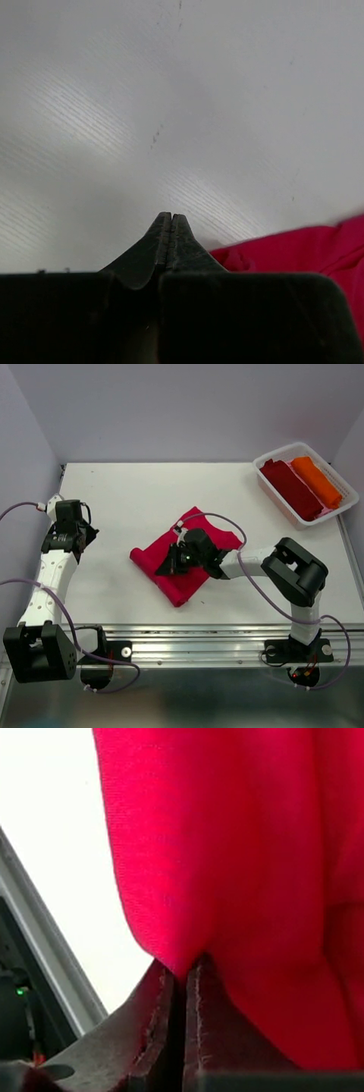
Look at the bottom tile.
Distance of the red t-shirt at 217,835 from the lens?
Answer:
approx. 0.138 meters
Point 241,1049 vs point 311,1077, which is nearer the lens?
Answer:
point 311,1077
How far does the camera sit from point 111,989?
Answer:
approx. 0.303 meters
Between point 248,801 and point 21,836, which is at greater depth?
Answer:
point 21,836
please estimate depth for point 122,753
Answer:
approx. 0.144 meters
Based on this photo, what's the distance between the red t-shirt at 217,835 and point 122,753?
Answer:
approx. 0.034 meters
